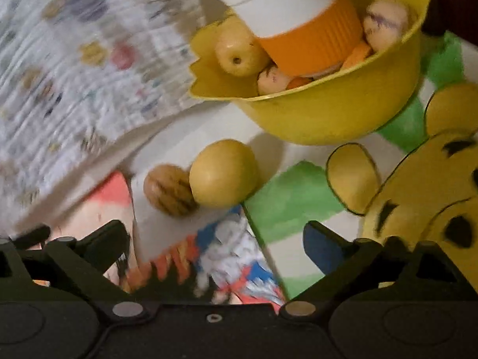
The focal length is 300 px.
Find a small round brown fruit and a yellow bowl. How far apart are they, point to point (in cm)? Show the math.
Small round brown fruit: pixel (166, 185), depth: about 26.8 cm
Yellow bowl: pixel (343, 106), depth: about 17.2 cm
Gap in the image plane: about 13.8 cm
Depth gap = 26.8 - 17.2 = 9.6 cm
Total distance = sqrt(gap in the image plane^2 + depth gap^2) = sqrt(13.8^2 + 9.6^2) = 16.8 cm
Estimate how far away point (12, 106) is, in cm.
27.1
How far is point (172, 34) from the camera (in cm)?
27.0
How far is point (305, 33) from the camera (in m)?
0.176
